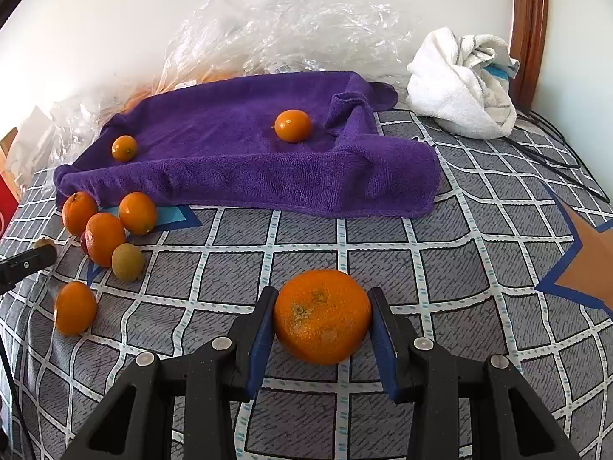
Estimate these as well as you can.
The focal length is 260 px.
Query: Would the horizontal pixel coordinate of the centre be larger than that of the white cloth at [461, 82]? Format: JSON
Result: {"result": "no"}
Query: Would nudging the camera leftward bring the white cloth at [461, 82] closer to the middle of the view? Format: JSON
Result: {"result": "no"}
